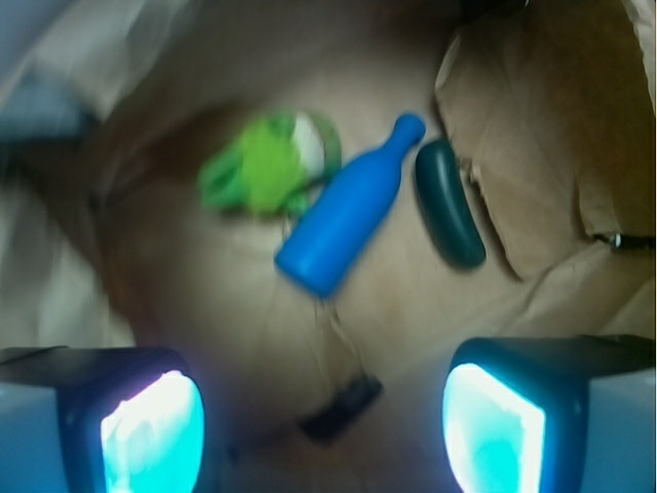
The blue bottle @ 332,235 appears at a camera distance of 15.6 centimetres.
The width of the blue bottle @ 332,235 is 3.1 centimetres.
